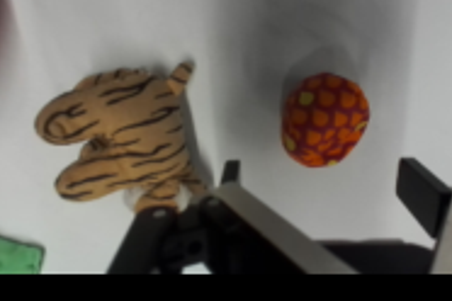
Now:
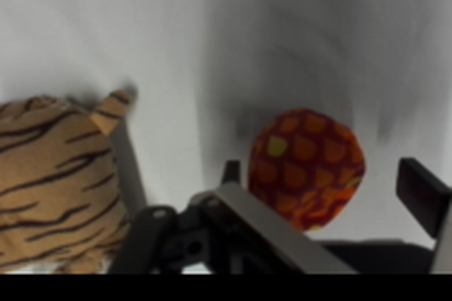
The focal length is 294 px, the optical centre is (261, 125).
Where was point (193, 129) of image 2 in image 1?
[237, 93]
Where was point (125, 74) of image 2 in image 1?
[186, 49]
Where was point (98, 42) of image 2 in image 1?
[167, 26]
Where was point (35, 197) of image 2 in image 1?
[138, 135]
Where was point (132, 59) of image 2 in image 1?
[192, 39]
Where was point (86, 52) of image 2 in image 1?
[157, 33]
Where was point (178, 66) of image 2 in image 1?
[227, 44]
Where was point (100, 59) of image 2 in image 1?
[168, 39]
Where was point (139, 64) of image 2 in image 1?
[198, 42]
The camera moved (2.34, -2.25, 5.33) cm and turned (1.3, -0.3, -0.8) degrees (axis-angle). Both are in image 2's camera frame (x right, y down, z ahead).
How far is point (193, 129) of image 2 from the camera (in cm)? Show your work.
Match in image 1: (237, 93)
Lens distortion: small
With the camera's turn undone = (237, 93) rotated by (-1.3, 0.3, 0.8) degrees = (239, 99)
Shift in x = 239 − 193 = 46 px
Pixels from centre = 239 − 261 = -22 px
Depth = (focal length × move right − pixels from centre × move ahead) / shift = (294 × 2.34 − (-22) × 5.33) / 46 = (687.96 − (-117.26)) / 46 = 805.22 / 46 = 17.5 cm
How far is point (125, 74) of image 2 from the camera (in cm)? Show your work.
Match in image 1: (186, 49)
Lens distortion: small
With the camera's turn undone = (186, 49) rotated by (-1.3, 0.3, 0.8) degrees = (189, 55)
Shift in x = 189 − 125 = 64 px
Pixels from centre = 189 − 261 = -72 px
Depth = (focal length × move right − pixels from centre × move ahead) / shift = (294 × 2.34 − (-72) × 5.33) / 64 = (687.96 − (-383.76)) / 64 = 1071.72 / 64 = 16.7 cm
